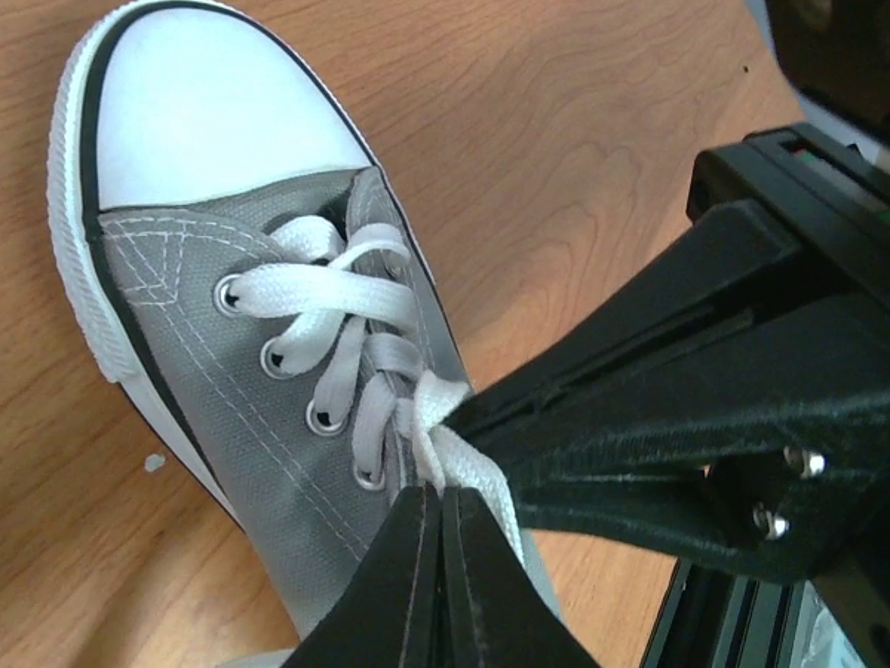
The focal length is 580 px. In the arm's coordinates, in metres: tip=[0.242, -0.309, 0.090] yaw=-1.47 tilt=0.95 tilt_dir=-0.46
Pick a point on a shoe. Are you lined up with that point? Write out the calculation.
Shoe: pixel (246, 278)
Spot straight below the gripper: (337, 520)
Gap right in the picture ≈ -0.027 m
Gap up in the picture ≈ 0.048 m
Picture right, in the arm's axes = (cos(yaw), sin(yaw)) = (cos(-1.47), sin(-1.47)) = (0.101, -0.995)
Picture up, in the arm's axes = (-sin(yaw), cos(yaw)) = (0.995, 0.101)
Move = gap right × picture right + gap up × picture up = -0.027 × (0.101, -0.995) + 0.048 × (0.995, 0.101) = (0.045, 0.032) m
Goal = tip + move = (0.242, -0.309) + (0.045, 0.032) = (0.287, -0.277) m
Distance to move = √(0.045² + 0.032²) = 0.055 m
Lined up (within 0.02 m)? 0.055 ≥ 0.02, so no
